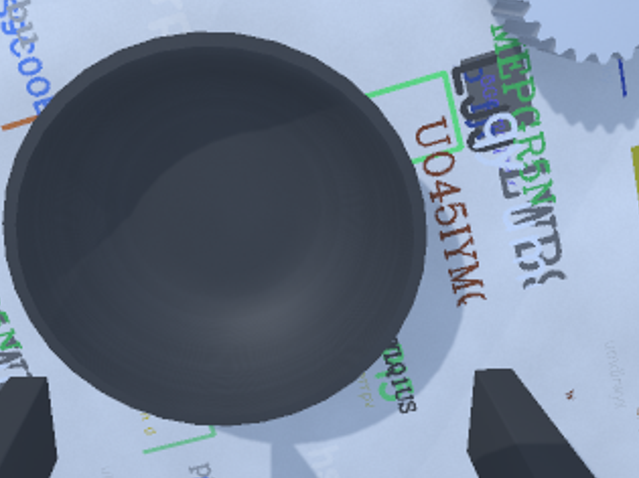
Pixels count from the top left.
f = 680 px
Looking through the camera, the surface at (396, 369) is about 21 cm away.
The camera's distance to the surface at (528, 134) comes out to 18 cm.
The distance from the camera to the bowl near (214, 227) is 18 cm.
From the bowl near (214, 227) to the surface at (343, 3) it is 7 cm.
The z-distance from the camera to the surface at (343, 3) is 17 cm.
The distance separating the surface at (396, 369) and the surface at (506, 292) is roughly 4 cm.
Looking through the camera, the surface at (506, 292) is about 20 cm away.
